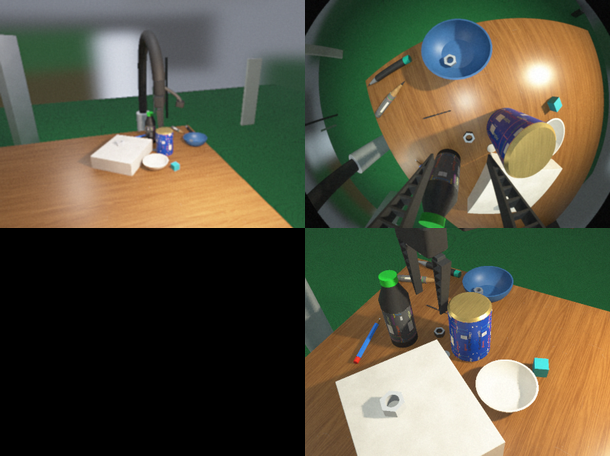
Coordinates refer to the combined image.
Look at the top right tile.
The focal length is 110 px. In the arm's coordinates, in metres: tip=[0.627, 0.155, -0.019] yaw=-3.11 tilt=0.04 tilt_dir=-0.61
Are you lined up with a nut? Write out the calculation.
Nut: pixel (468, 139)
Going straight down, the gripper lands at: (462, 136)
Error right in the image ≈ 0.013 m
Error up in the image ≈ -0.005 m
Image right, in the arm's axes = (cos(yaw), sin(yaw)) = (cos(-3.11), sin(-3.11)) = (-1.000, -0.032)
Image up, in the arm's axes = (-sin(yaw), cos(yaw)) = (0.032, -1.000)
Move = error right × image right + error up × image up = 0.013 × (-1.000, -0.032) + (-0.005) × (0.032, -1.000) = (-0.013, 0.005) m
New position = tip + move = (0.627, 0.155) + (-0.013, 0.005) = (0.614, 0.160) m
Distance to move = √((-0.013)² + 0.005²) = 0.014 m
Lined up (within 0.02 m)? 0.014 < 0.02, so yes
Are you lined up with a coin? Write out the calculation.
Coin: pixel (491, 148)
Going straight down, the gripper lands at: (462, 136)
Error right in the image ≈ 0.060 m
Error up in the image ≈ -0.027 m
Image right, in the arm's axes = (cos(yaw), sin(yaw)) = (cos(-3.11), sin(-3.11)) = (-1.000, -0.032)
Image up, in the arm's axes = (-sin(yaw), cos(yaw)) = (0.032, -1.000)
Move = error right × image right + error up × image up = 0.060 × (-1.000, -0.032) + (-0.027) × (0.032, -1.000) = (-0.061, 0.025) m
New position = tip + move = (0.627, 0.155) + (-0.061, 0.025) = (0.566, 0.180) m
Distance to move = √((-0.061)² + 0.025²) = 0.066 m
Lined up (within 0.02 m)? 0.066 ≥ 0.02, so no
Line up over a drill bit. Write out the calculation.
Drill bit: pixel (436, 114)
Going straight down, the gripper lands at: (462, 136)
Error right in the image ≈ -0.049 m
Error up in the image ≈ 0.043 m
Image right, in the arm's axes = (cos(yaw), sin(yaw)) = (cos(-3.11), sin(-3.11)) = (-1.000, -0.032)
Image up, in the arm's axes = (-sin(yaw), cos(yaw)) = (0.032, -1.000)
Move = error right × image right + error up × image up = -0.049 × (-1.000, -0.032) + 0.043 × (0.032, -1.000) = (0.050, -0.041) m
New position = tip + move = (0.627, 0.155) + (0.050, -0.041) = (0.677, 0.114) m
Distance to move = √(0.050² + (-0.041)²) = 0.065 m
Already lined up (within 0.02 m)? 0.065 ≥ 0.02, so no
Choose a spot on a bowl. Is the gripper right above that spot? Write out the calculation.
Bowl: pixel (458, 44)
Going straight down, the gripper lands at: (462, 136)
Error right in the image ≈ -0.008 m
Error up in the image ≈ 0.174 m
Image right, in the arm's axes = (cos(yaw), sin(yaw)) = (cos(-3.11), sin(-3.11)) = (-1.000, -0.032)
Image up, in the arm's axes = (-sin(yaw), cos(yaw)) = (0.032, -1.000)
Move = error right × image right + error up × image up = -0.008 × (-1.000, -0.032) + 0.174 × (0.032, -1.000) = (0.014, -0.174) m
New position = tip + move = (0.627, 0.155) + (0.014, -0.174) = (0.641, -0.019) m
Distance to move = √(0.014² + (-0.174)²) = 0.175 m
Lined up (within 0.02 m)? 0.175 ≥ 0.02, so no
